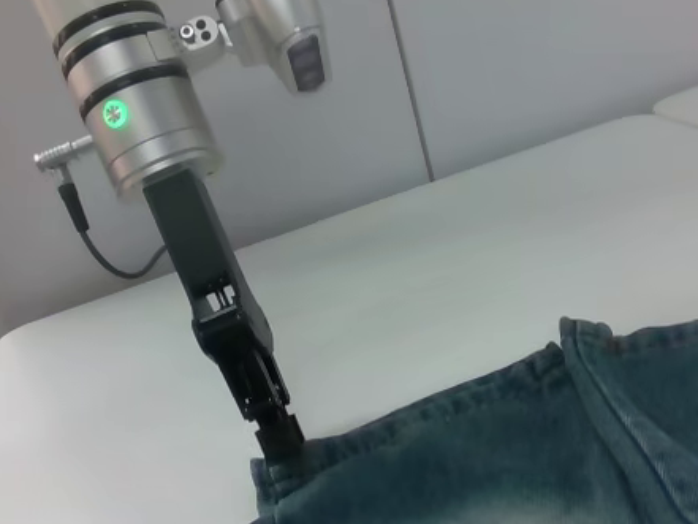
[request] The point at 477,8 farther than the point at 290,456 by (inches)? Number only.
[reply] 13.7
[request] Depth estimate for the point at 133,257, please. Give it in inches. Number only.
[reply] 33.0
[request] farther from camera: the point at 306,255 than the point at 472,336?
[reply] yes
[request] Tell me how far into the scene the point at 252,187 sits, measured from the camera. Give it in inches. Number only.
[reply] 33.3
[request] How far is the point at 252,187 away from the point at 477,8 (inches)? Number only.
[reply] 9.7
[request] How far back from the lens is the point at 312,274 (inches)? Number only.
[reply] 29.2
